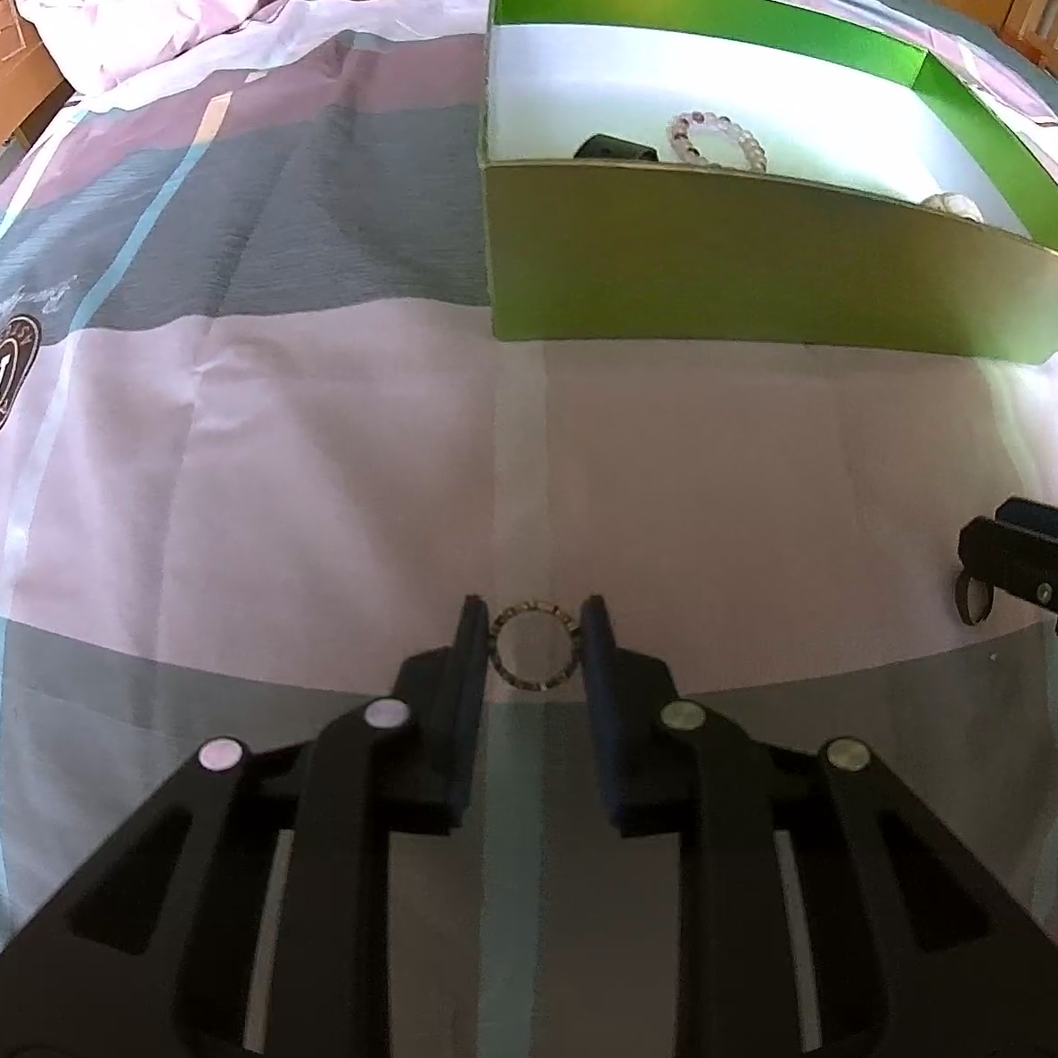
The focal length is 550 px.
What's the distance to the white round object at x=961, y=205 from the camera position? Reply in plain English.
That's 17 cm.
